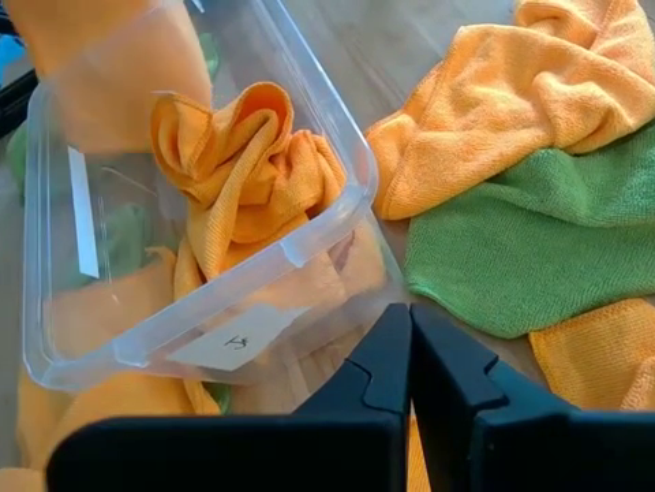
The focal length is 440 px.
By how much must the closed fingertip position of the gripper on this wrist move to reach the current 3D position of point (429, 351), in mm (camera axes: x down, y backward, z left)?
(0, 27, 3)

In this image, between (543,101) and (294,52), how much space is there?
167 mm

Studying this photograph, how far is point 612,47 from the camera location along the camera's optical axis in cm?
29.6

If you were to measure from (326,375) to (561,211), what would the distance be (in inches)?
7.45

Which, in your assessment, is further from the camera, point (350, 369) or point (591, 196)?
point (591, 196)

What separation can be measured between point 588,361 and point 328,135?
0.191m

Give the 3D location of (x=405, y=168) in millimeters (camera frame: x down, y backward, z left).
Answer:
(-57, -325, -59)

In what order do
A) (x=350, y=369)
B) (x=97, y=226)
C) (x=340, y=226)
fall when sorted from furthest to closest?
(x=97, y=226) → (x=340, y=226) → (x=350, y=369)

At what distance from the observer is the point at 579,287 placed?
9.84 inches

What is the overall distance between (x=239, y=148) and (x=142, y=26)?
4.29 inches

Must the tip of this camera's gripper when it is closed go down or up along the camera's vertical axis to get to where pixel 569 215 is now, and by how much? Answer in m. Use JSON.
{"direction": "up", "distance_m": 0.038}

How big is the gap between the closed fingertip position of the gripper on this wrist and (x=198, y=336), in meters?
0.150

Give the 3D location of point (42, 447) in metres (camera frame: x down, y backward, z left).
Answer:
(0.138, -0.322, 0.194)

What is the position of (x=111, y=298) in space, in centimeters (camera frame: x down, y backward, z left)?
(3.1, -27.0, 12.5)

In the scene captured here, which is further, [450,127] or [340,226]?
[450,127]

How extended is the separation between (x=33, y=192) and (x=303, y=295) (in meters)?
0.175

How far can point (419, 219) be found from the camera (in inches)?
12.50

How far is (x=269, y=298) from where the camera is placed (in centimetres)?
23.1

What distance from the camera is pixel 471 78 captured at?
0.336 m

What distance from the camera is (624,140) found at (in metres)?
0.260

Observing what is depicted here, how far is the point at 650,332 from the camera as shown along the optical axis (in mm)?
224

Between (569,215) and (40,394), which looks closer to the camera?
(569,215)

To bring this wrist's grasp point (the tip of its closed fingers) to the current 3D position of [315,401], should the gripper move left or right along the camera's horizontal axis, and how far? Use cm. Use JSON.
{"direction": "left", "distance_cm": 2.3}

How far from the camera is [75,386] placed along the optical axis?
203 mm

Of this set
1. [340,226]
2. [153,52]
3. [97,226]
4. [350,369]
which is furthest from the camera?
[153,52]

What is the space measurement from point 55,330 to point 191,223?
5.42 inches

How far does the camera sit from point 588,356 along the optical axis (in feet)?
0.780
